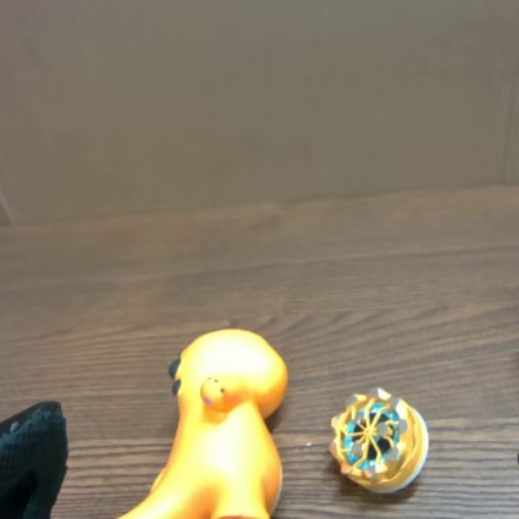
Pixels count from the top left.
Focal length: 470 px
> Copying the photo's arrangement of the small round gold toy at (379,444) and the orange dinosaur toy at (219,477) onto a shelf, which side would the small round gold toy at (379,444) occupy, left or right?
Right.
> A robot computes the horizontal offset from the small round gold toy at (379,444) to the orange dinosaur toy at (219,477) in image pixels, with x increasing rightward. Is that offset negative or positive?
Negative.
